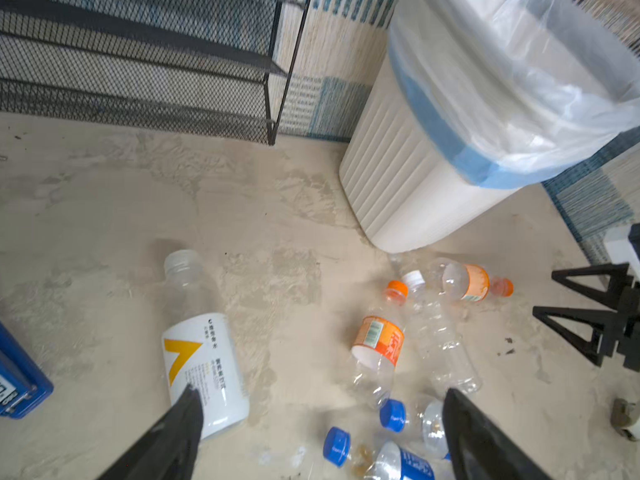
- Which sideways move, left or right, lines the gripper up with the white-labelled bottle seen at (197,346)?
- left
- Which side should the gripper move toward to increase its distance from the blue stapler?
- right
- i'm wondering: would 6 centimeters forward take the fingertips past the white-labelled bottle? Reply YES or NO.
- NO
